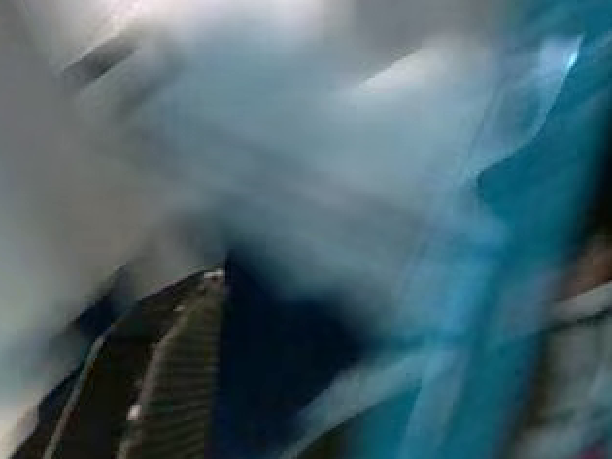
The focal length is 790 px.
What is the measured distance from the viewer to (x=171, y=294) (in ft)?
0.343

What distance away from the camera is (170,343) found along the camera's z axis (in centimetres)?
9.0

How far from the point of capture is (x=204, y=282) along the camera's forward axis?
0.361ft

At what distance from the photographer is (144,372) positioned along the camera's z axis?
0.085 m

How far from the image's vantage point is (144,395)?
0.273ft
